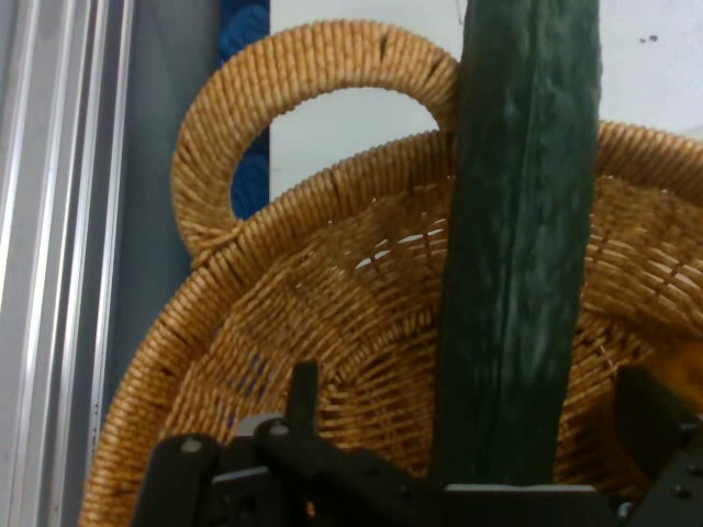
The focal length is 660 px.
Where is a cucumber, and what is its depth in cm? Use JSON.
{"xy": [531, 59], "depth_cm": 17.2}
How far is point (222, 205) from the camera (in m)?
0.211
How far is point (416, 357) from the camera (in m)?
0.268
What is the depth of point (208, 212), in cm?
21.0
